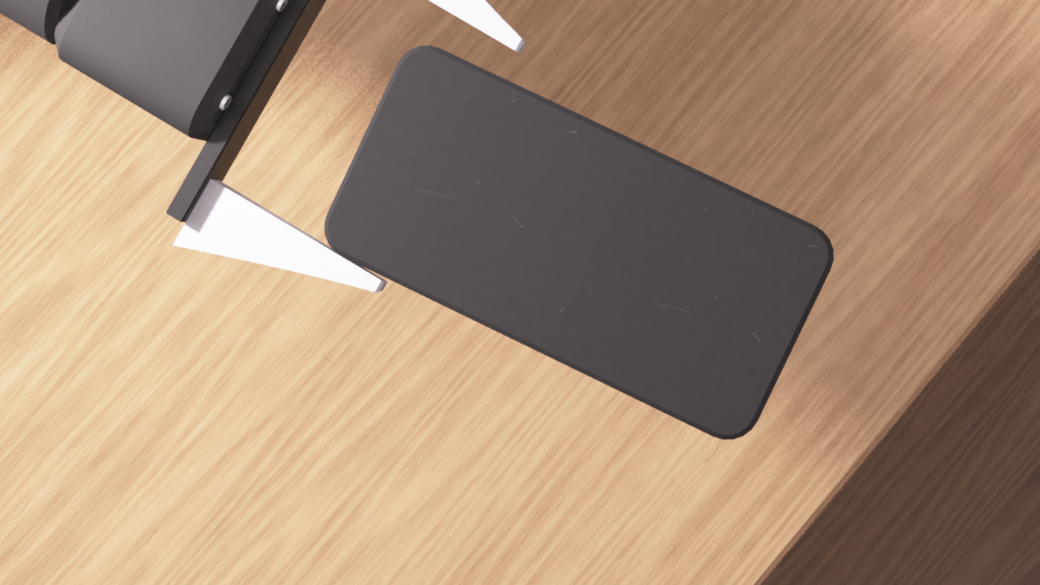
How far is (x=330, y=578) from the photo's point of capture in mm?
1118

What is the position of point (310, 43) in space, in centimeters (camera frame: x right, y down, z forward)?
(-9.0, -10.7, 116.9)

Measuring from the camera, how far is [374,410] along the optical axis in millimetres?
1133

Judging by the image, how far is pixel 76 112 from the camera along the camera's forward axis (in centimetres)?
116.3

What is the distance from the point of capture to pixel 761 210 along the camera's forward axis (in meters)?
0.807

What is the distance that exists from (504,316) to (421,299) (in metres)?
0.329

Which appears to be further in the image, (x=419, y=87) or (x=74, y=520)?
(x=74, y=520)

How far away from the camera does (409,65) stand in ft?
2.692

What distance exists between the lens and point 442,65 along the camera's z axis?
2.688ft

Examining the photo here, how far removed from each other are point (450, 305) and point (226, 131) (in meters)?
0.085

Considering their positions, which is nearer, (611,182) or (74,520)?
(611,182)

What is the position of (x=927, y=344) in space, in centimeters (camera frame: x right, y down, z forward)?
(17.0, 2.2, 113.8)

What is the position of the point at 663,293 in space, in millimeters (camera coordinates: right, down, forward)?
(42, 0, 811)

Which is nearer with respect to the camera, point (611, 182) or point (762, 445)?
point (611, 182)

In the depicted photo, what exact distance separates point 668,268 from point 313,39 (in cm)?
39.6

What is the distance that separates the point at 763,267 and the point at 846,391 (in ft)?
1.103

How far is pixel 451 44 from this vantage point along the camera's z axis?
1169 millimetres

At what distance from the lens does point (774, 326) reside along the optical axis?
0.806m

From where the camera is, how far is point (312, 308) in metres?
1.143

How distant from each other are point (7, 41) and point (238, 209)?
378mm

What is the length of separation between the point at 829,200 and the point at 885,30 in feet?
0.260
